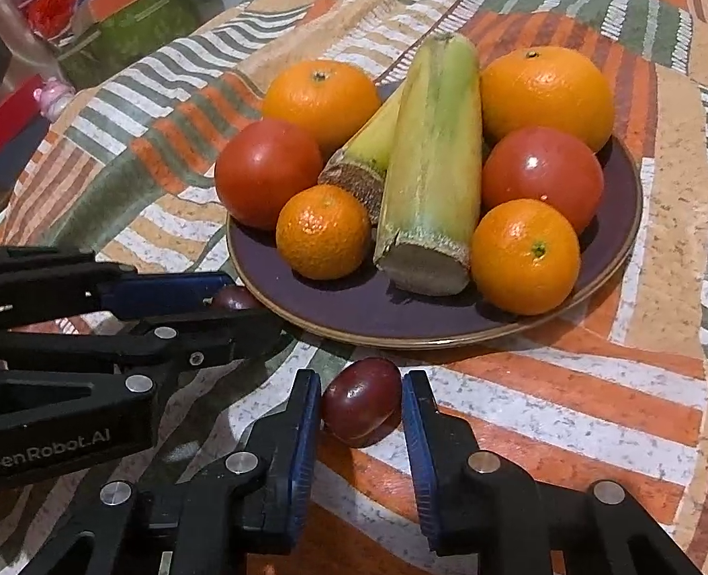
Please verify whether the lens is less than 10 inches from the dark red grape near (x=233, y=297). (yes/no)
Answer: yes
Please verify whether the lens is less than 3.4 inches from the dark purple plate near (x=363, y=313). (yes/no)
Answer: no
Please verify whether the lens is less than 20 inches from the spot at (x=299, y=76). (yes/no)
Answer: yes
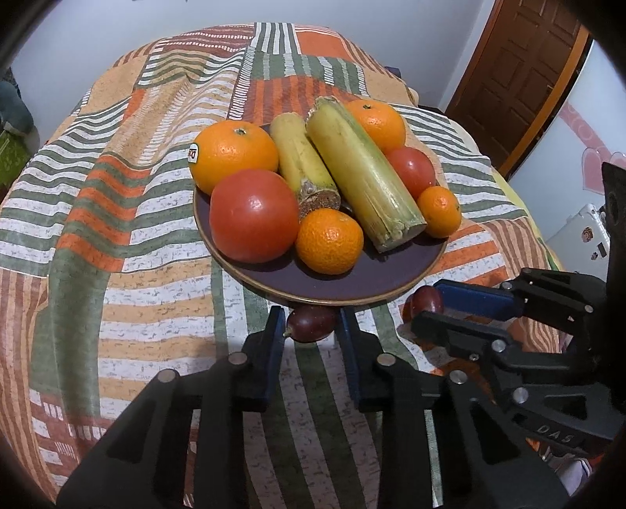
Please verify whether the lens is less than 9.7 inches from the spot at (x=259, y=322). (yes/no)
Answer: yes
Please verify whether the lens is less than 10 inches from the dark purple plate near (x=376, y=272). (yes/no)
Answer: yes
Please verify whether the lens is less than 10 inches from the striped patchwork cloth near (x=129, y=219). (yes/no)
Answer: yes
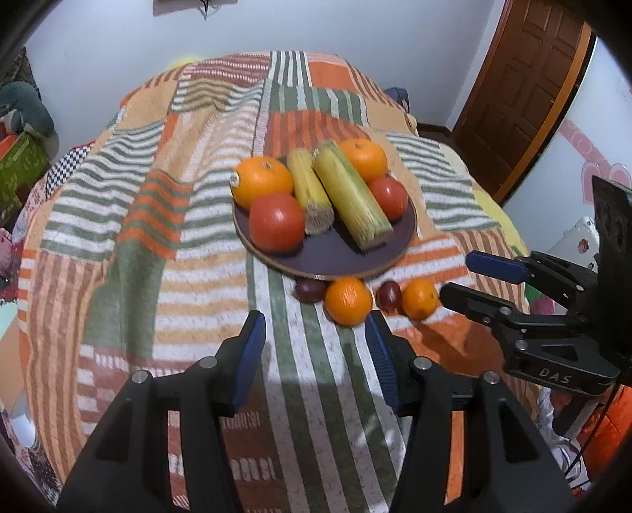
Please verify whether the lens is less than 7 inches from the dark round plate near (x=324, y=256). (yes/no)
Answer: no
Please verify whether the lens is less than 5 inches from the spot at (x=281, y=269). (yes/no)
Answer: no
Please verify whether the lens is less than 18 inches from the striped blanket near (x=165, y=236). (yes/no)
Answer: yes
